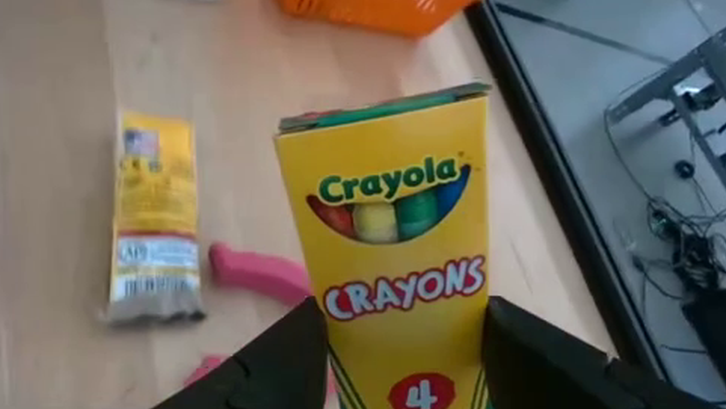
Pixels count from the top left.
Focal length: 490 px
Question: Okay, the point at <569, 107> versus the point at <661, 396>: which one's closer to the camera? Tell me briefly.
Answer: Should be the point at <661, 396>.

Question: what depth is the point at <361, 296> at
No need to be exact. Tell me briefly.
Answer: Estimated at 93 mm.

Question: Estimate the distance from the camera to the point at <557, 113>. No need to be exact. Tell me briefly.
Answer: 2317 mm, roughly.

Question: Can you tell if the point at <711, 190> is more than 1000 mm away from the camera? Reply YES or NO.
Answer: YES

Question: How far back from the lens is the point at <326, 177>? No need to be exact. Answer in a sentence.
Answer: The depth is 86 mm.

